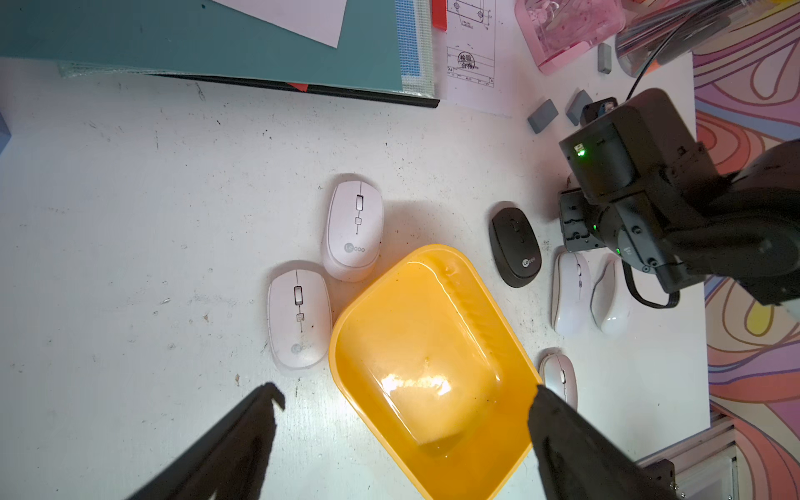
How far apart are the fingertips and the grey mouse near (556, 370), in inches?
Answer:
14.9 in.
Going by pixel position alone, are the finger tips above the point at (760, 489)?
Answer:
Yes.
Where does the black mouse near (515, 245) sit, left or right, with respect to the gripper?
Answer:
Right.
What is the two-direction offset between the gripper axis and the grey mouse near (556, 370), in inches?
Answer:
8.5 in right and 9.1 in down.
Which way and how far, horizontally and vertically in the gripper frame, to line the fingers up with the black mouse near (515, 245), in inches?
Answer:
5.7 in right and 2.8 in down.
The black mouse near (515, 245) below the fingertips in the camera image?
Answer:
No.
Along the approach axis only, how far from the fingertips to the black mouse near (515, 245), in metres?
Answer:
0.254 m.
